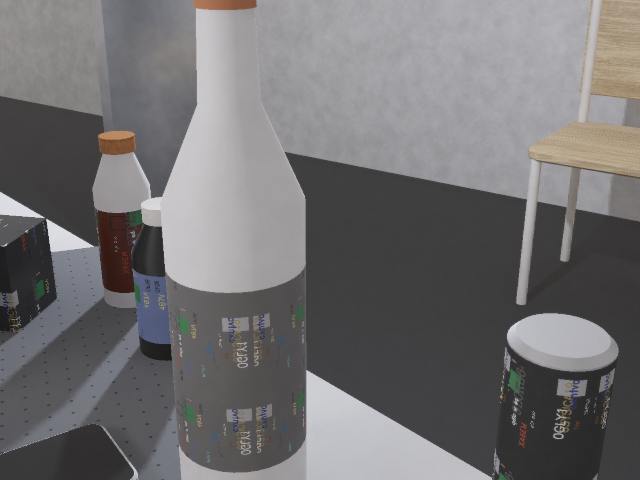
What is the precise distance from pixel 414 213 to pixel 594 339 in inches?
103.53

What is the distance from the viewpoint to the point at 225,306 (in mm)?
401

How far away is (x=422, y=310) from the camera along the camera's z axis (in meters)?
2.27

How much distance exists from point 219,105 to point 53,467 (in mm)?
260

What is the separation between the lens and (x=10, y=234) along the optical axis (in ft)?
2.17

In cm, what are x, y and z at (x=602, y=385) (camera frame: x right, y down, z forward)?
(13.4, 6.9, 37.8)

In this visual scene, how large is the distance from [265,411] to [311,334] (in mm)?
1713

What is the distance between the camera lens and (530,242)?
7.305 ft

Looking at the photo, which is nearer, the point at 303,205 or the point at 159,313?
the point at 303,205

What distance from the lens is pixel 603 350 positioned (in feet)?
1.24

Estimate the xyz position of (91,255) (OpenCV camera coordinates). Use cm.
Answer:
(-23.5, 1.6, 82.1)

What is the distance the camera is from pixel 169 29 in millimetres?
2312

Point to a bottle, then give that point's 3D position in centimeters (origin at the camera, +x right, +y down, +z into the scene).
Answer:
[118, 214], at (-17.1, -2.2, 67.8)

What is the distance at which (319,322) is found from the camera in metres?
2.20

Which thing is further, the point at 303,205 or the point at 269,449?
the point at 269,449

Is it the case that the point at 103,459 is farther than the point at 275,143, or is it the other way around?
the point at 103,459

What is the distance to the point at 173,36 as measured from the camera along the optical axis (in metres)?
2.33

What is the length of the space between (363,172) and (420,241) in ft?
2.66
